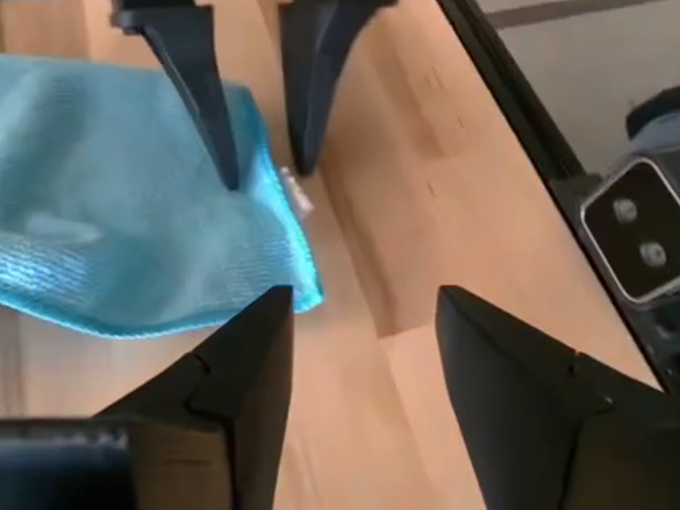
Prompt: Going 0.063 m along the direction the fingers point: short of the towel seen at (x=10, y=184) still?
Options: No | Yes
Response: Yes

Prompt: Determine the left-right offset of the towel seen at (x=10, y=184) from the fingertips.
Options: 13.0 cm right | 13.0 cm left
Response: 13.0 cm left

